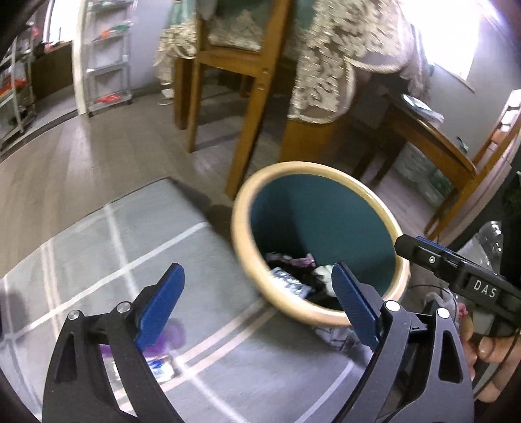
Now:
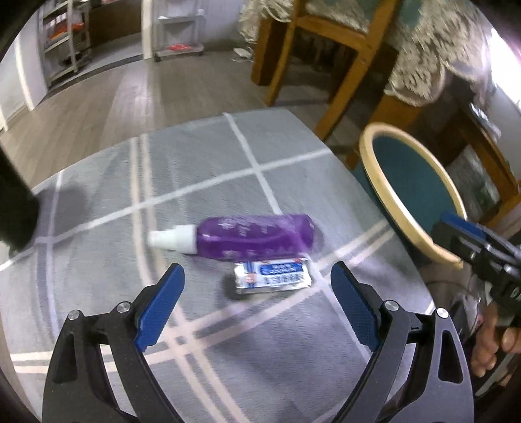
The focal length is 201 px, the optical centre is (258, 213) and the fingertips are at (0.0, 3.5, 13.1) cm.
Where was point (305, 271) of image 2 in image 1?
[167, 367]
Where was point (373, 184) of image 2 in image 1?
[240, 258]
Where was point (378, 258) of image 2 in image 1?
[254, 343]
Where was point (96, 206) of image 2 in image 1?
[31, 311]
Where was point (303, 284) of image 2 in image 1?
[165, 377]
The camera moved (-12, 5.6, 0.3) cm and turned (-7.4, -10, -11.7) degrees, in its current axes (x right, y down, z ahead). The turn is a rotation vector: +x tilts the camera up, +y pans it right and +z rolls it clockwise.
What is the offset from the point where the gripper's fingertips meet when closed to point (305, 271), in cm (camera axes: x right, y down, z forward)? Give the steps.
Same point in image 1: (167, 367)
Lens distortion: too large to triangulate
Depth ≈ 15.2 cm
Right of the camera ≈ 3.8 cm
Down from the camera ≈ 4.6 cm
Offset = (right, down, depth) - fingertips = (3.8, 4.6, 15.2) - (0.0, 3.5, 13.1) = (3.8, 1.1, 2.1) cm
If I closed now, would that point be between the fingertips? no
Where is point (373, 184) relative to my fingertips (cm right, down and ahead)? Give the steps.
Same point in image 1: (240, 258)
Lens distortion: too large to triangulate
Depth ≈ 20.1 cm
Right of the camera ≈ 13.1 cm
Down from the camera ≈ -3.3 cm
Offset = (right, down, depth) - fingertips = (13.1, -3.3, 20.1) - (0.0, 3.5, 13.1) = (13.1, -6.8, 7.0) cm
If I closed now, would that point be between the fingertips? no
